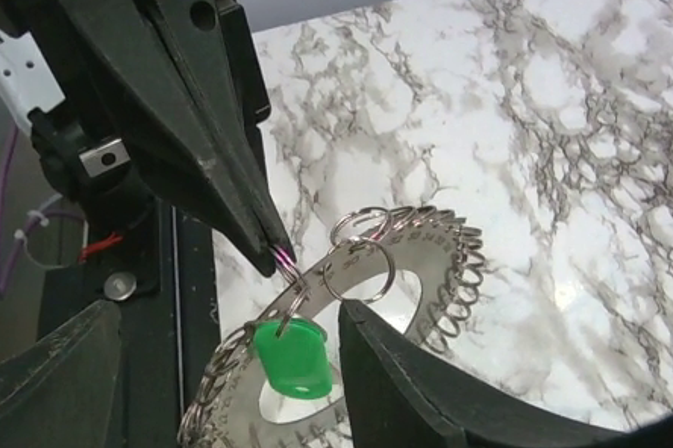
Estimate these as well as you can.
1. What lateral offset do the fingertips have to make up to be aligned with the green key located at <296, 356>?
Right 20 mm
